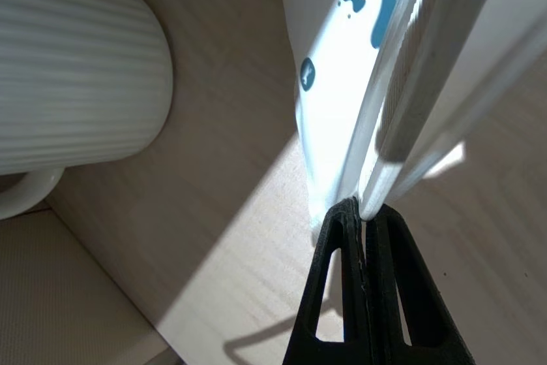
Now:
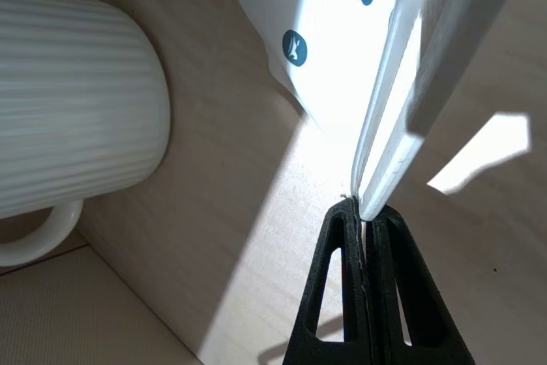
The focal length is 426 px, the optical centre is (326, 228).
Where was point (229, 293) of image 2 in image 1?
[202, 271]
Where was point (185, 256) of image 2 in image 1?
[160, 233]
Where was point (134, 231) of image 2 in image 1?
[108, 202]
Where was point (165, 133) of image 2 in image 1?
[163, 116]
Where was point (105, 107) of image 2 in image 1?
[118, 86]
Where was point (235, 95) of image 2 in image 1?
[241, 95]
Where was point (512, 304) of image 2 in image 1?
[454, 302]
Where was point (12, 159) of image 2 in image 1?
[31, 124]
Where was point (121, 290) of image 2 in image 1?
[83, 258]
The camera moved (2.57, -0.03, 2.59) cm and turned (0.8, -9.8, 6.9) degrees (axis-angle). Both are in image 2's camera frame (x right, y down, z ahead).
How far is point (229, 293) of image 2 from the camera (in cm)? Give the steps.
In image 1: (202, 271)
Lens distortion: small
Corrected for the turn = (202, 271) rotated by (-0.8, 9.8, -6.9) degrees = (284, 285)
Disparity in x = 284 - 229 = 55 px
Pixels from centre = 284 - 326 = -42 px
Depth = (focal length * move right - pixels from centre * move ahead) / disparity = (426 * 2.57 - (-42) * 2.59) / 55 = (1094.82 - (-108.78)) / 55 = 1203.6 / 55 = 21.9 cm
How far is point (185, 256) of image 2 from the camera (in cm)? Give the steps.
In image 1: (160, 233)
Lens distortion: small
Corrected for the turn = (160, 233) rotated by (-0.8, 9.8, -6.9) degrees = (241, 253)
Disparity in x = 241 - 185 = 56 px
Pixels from centre = 241 - 326 = -85 px
Depth = (focal length * move right - pixels from centre * move ahead) / disparity = (426 * 2.57 - (-85) * 2.59) / 56 = (1094.82 - (-220.15)) / 56 = 1314.97 / 56 = 23.5 cm
